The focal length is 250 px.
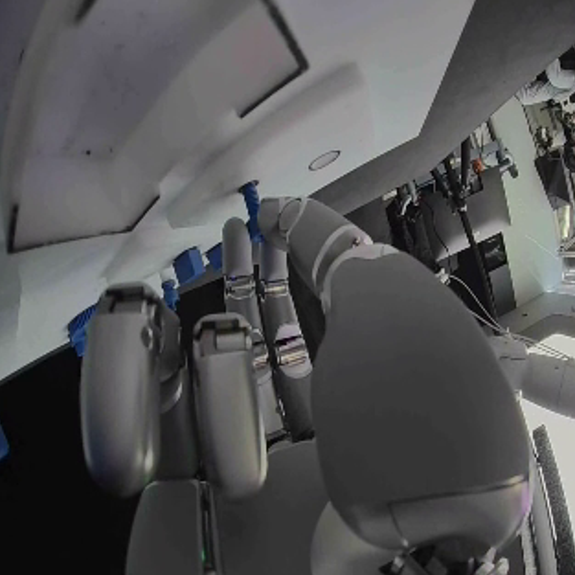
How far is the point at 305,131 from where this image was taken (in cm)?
10.4

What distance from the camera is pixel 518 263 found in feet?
7.19

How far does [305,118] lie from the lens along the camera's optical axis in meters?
0.09

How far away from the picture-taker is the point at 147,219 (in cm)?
11.6

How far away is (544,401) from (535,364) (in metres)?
0.07

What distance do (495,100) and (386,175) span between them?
21.3 centimetres

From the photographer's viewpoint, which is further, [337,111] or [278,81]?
[337,111]

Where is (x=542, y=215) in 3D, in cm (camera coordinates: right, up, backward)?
(308.6, 75.6, -190.4)

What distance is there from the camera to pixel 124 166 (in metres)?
0.05

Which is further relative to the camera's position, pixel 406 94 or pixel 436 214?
pixel 436 214

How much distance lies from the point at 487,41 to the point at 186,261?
0.23 meters

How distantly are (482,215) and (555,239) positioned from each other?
2.19m

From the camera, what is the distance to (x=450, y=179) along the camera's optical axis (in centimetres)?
68.6

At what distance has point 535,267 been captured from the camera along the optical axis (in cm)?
209.5

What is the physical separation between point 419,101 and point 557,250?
12.340 feet

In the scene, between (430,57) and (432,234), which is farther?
(432,234)

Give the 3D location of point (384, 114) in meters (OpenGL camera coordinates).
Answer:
(0.057, 0.087, -0.131)

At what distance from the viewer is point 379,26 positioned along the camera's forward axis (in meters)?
0.06

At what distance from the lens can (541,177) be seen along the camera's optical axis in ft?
5.92

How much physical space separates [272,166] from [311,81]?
0.05 meters

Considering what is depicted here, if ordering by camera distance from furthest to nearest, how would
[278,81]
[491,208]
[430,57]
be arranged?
[491,208] > [430,57] > [278,81]

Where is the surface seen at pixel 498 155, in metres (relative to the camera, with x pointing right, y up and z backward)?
(1.249, 0.673, -1.049)

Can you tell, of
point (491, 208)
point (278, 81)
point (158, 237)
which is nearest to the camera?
point (278, 81)
